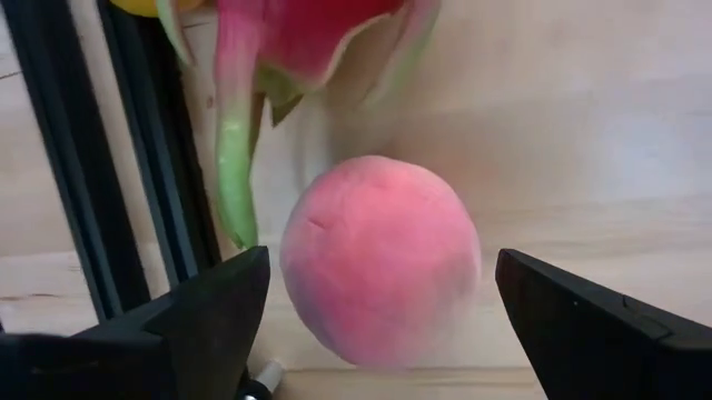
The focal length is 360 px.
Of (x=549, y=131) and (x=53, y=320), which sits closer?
(x=549, y=131)

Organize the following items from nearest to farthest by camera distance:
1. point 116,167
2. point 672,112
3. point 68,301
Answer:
point 672,112 < point 116,167 < point 68,301

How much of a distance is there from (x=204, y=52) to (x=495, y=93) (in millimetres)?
136

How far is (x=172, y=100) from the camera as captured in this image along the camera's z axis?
0.575 ft

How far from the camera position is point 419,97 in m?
0.155

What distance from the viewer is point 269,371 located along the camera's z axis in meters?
0.201

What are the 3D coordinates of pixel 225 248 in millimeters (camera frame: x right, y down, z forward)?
(-71, 24, 192)

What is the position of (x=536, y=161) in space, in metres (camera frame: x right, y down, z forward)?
(0.075, -0.017, 0.150)

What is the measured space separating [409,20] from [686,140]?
0.117 metres

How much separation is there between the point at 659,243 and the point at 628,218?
0.053 feet

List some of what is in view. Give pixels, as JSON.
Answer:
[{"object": "pink peach", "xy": [378, 261]}]

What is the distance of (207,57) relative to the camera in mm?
172

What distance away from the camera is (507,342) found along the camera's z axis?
16.9cm

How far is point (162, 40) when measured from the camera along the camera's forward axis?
0.172 metres

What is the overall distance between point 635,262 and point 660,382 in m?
0.115

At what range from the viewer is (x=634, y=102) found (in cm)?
13.8

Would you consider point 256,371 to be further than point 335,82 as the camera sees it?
Yes

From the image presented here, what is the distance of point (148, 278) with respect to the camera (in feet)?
0.667
